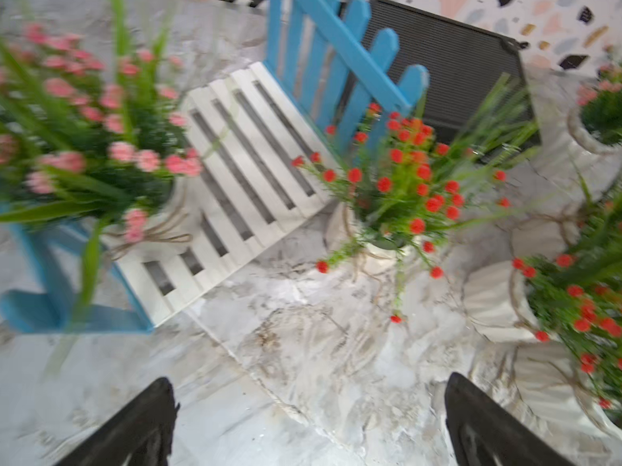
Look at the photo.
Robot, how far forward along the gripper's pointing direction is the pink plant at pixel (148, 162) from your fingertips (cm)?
In the gripper's forward direction, the gap from the tips to the pink plant at pixel (148, 162) measures 9.3 cm.

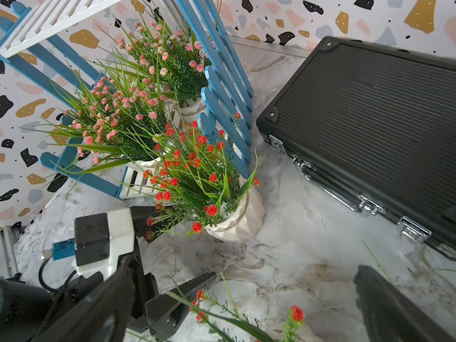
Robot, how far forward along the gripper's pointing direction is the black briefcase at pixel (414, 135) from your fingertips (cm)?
In the gripper's forward direction, the gap from the tips to the black briefcase at pixel (414, 135) measures 19.0 cm.

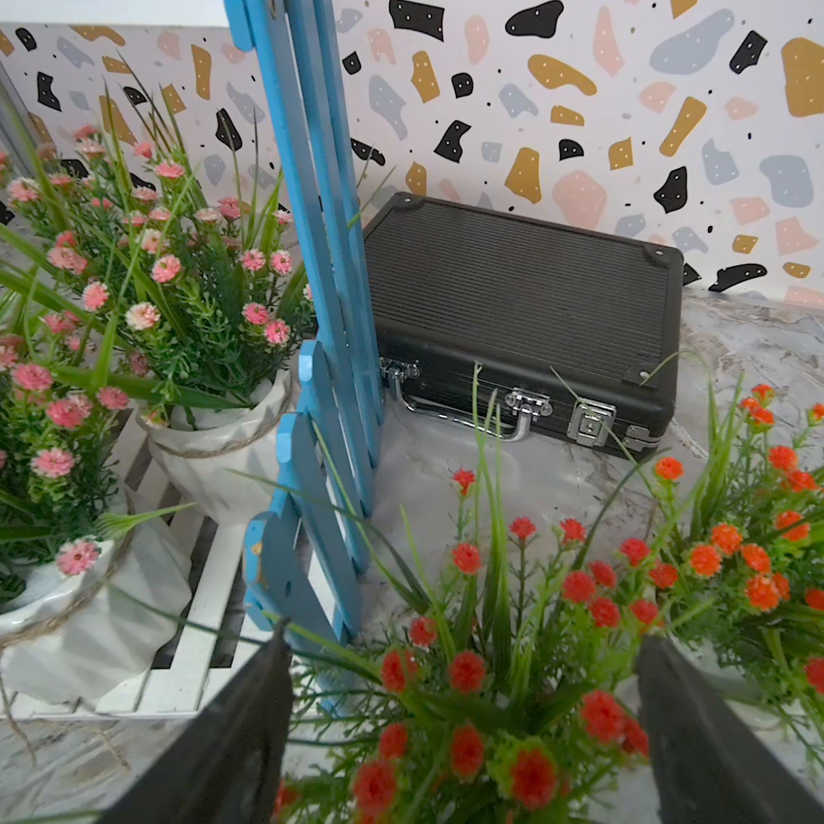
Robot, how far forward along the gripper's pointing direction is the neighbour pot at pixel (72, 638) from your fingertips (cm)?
In the gripper's forward direction, the gap from the tips to the neighbour pot at pixel (72, 638) measures 8.1 cm.

